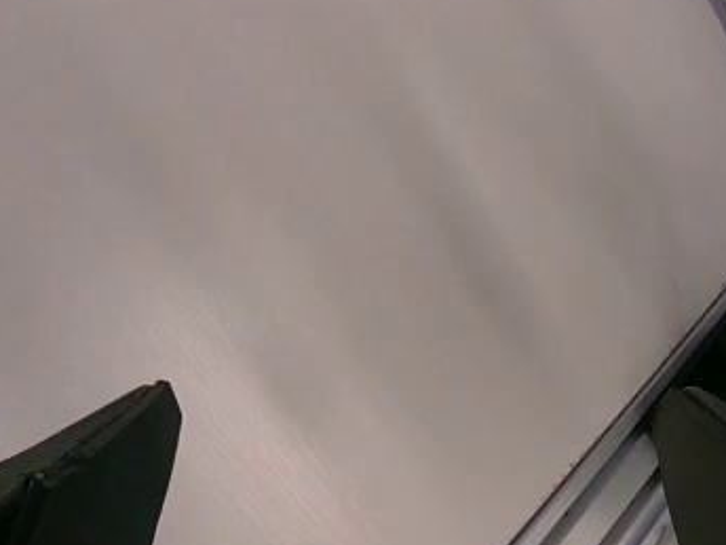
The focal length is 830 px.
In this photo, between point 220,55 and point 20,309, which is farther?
point 220,55

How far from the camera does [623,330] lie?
503mm

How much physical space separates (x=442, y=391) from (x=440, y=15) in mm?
218

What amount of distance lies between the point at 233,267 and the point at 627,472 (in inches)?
10.54

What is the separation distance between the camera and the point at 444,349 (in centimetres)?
43.2

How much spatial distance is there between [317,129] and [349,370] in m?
0.122

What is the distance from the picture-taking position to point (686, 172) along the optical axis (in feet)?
1.877

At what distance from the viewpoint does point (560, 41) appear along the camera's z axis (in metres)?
0.533

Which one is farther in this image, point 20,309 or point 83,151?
point 83,151

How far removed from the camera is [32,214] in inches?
13.62

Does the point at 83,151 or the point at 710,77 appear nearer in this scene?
the point at 83,151

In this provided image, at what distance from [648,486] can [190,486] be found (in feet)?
0.931

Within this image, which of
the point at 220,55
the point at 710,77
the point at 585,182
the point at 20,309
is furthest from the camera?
the point at 710,77

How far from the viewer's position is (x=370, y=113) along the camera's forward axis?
1.451 ft

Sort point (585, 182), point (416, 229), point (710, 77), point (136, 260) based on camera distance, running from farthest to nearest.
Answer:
point (710, 77), point (585, 182), point (416, 229), point (136, 260)

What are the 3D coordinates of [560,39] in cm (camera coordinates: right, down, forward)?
(12.8, -15.1, 53.4)

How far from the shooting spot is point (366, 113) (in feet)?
1.446

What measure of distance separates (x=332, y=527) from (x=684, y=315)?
292 mm

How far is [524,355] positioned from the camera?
45.8cm

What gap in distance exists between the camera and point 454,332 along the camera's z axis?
43.8 centimetres

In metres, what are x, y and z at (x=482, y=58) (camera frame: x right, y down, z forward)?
(0.071, -0.127, 0.494)

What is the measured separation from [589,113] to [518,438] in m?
0.222

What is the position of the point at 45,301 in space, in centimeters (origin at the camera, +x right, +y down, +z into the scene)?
(-12.5, 1.2, 34.0)
